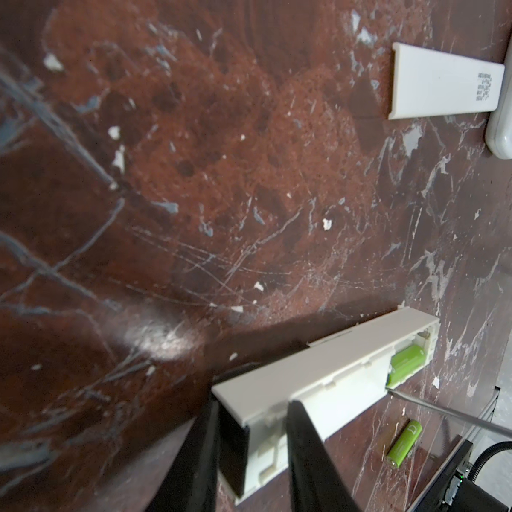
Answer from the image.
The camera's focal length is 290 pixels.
The gripper needs to line up with the long white remote control located at 332,368; what side-to-side move does that take in centimetres?
Answer:
3.2 cm to the right
What's the approach-axis offset to the long white remote control located at 332,368 from the fingertips in centimetres?
Answer:
2.0 cm
